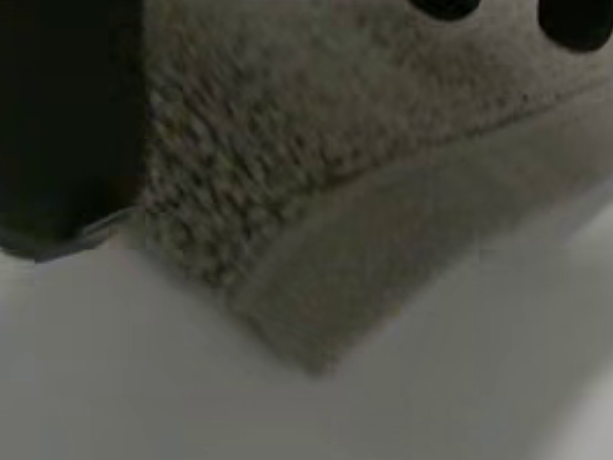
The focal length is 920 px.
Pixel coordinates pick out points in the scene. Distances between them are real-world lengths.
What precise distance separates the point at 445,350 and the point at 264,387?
0.035 m

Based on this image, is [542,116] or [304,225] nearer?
[304,225]

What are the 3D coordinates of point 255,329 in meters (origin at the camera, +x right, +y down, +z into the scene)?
(-0.007, 0.016, 0.148)

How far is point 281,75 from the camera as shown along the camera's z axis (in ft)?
0.616

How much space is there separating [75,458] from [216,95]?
0.076m

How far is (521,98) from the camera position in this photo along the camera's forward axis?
0.713 ft

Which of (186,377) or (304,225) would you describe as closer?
(186,377)

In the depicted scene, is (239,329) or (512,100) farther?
(512,100)

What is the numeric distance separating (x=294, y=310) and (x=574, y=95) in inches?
4.49

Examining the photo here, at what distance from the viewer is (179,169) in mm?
162

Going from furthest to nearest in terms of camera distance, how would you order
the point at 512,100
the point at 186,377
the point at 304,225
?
the point at 512,100 > the point at 304,225 > the point at 186,377

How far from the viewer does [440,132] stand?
19.7cm

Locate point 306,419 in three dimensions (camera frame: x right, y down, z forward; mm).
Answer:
(0, 29, 141)

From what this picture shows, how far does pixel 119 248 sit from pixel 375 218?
49mm

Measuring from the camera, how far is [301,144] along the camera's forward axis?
7.00 inches

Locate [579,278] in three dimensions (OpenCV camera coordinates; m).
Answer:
(0.057, 0.010, 0.186)

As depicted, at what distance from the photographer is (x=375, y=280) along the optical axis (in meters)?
0.163

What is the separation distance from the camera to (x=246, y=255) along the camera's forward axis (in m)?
0.156

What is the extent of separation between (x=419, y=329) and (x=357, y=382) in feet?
0.059

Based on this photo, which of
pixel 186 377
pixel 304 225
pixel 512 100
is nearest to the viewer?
pixel 186 377

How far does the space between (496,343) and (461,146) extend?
50 millimetres

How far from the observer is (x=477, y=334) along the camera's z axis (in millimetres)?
165

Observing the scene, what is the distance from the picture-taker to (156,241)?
151mm
